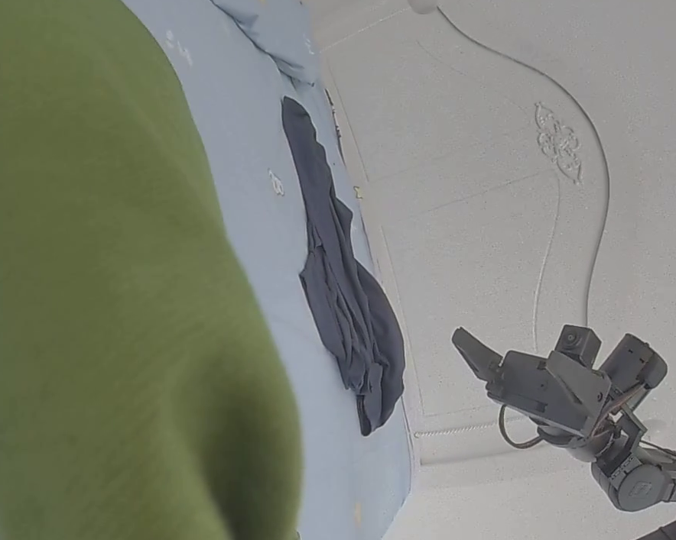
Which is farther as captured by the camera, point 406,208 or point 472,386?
point 406,208

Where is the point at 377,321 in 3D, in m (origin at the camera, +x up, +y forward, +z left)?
(-0.090, 0.730, -0.072)

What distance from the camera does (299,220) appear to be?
0.614m

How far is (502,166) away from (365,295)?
550 mm

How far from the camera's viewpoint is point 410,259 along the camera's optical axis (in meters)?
1.058

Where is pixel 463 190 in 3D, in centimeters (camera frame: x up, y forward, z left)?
(19.9, 104.4, -32.5)

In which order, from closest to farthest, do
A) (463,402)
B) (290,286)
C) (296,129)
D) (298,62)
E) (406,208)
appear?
(290,286) → (296,129) → (298,62) → (463,402) → (406,208)

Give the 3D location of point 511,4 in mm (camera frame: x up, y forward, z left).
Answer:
(778, 1093, -579)

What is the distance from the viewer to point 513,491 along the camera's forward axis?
0.829 metres

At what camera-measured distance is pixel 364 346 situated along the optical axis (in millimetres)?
657

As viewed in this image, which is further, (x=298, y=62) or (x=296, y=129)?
(x=298, y=62)

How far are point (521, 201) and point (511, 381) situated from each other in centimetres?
74.2

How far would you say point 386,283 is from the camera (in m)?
1.065

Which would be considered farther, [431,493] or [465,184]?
[465,184]

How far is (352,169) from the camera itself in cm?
116.3

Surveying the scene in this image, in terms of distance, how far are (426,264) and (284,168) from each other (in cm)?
54.3

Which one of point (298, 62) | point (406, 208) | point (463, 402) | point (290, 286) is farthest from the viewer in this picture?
point (406, 208)

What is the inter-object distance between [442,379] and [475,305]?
0.623 ft

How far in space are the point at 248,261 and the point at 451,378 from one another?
713 millimetres

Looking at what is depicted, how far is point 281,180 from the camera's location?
592 mm

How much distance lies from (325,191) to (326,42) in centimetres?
84.0

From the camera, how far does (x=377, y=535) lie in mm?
595

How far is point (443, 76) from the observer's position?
3.673ft
